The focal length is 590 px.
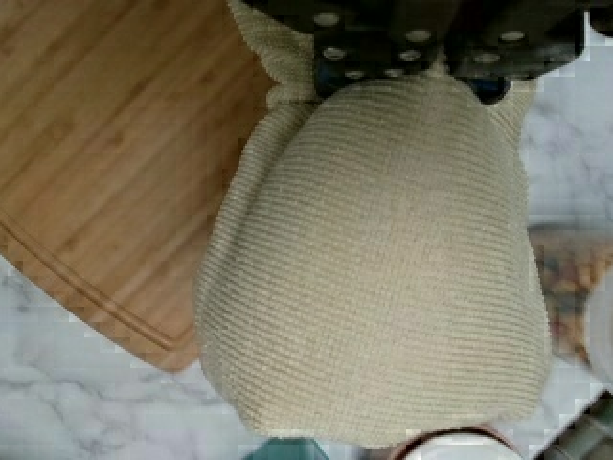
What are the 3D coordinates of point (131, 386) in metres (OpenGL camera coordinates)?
(-0.138, -0.123, -0.463)

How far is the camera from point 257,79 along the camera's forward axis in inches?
16.87

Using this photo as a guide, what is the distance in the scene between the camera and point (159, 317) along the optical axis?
0.443m

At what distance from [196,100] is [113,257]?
13.1 cm

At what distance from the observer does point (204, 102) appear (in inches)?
16.79

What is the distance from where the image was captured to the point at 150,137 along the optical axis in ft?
1.396

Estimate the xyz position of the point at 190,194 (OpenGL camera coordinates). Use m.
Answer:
(-0.086, 0.026, -0.434)

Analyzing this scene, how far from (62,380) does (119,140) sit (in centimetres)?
19.3

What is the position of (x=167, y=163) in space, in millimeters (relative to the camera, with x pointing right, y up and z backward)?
(-102, 48, -429)

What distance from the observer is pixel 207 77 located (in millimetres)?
425

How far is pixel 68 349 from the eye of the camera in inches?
17.86

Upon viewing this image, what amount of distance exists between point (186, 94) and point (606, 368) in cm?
32.1

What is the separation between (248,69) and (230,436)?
0.287 meters

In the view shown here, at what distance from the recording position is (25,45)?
409 millimetres

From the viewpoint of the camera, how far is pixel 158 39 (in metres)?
0.418

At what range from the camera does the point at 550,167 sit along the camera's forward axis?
1.541ft

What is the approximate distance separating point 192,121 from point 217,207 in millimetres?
65

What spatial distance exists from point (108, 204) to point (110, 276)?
0.054 m
